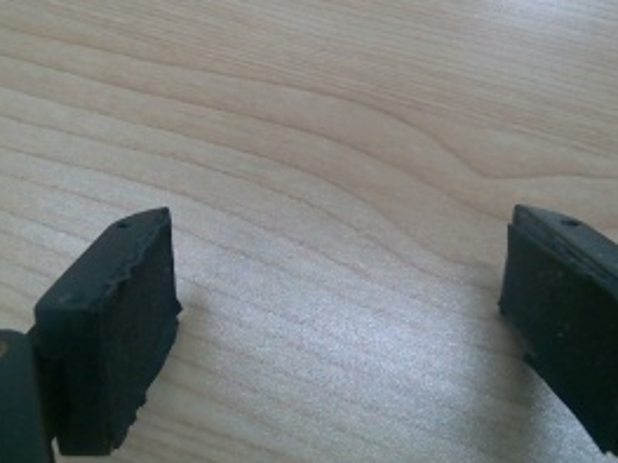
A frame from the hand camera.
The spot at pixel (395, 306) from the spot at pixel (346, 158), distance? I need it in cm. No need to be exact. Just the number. 4
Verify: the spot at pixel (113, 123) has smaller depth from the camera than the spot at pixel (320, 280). no
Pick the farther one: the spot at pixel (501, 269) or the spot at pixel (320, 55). spot at pixel (320, 55)
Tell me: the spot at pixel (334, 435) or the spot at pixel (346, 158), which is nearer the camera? spot at pixel (334, 435)
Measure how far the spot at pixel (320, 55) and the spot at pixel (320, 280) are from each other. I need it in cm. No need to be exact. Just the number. 7
